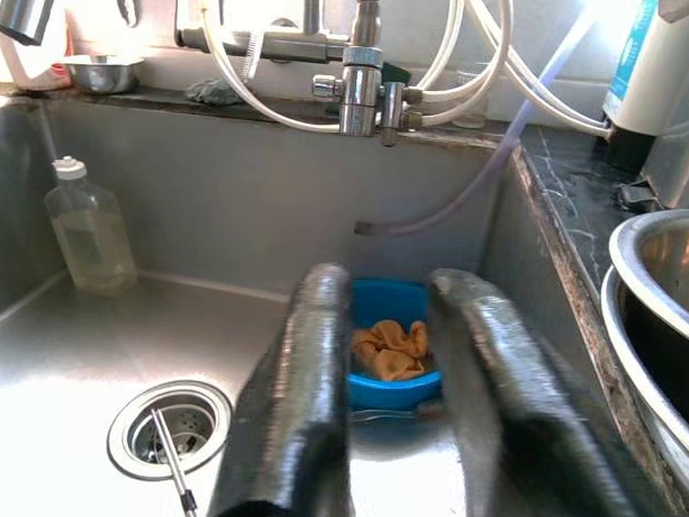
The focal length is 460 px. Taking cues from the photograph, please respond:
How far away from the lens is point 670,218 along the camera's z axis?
0.536 feet

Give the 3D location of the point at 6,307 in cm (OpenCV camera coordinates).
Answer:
(-38.2, 5.5, 50.1)

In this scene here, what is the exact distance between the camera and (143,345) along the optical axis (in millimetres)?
487

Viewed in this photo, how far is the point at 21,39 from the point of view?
0.261 metres

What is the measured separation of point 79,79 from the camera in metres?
0.482

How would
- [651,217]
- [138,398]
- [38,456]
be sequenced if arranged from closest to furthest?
[651,217] < [38,456] < [138,398]

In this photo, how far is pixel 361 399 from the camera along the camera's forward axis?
402 millimetres

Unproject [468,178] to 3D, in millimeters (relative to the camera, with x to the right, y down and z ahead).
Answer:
(118, -76, 427)

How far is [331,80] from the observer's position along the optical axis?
0.276m

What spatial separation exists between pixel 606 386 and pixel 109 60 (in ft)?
1.884

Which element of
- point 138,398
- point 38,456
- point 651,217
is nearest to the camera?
point 651,217

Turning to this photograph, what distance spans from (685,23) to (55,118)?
0.589m

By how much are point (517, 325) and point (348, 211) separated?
1.364 ft

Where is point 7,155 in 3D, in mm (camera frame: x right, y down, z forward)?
(-361, -110, 475)

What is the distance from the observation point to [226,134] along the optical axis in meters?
0.472

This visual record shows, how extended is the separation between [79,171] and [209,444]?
321 millimetres

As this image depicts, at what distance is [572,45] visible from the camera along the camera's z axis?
385 millimetres

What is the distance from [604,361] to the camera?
0.510ft

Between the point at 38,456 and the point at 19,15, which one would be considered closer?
the point at 19,15

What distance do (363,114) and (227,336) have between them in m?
0.324

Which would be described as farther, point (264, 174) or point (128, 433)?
point (264, 174)

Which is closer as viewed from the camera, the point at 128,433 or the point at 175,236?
the point at 128,433

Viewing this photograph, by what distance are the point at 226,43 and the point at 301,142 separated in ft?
0.388
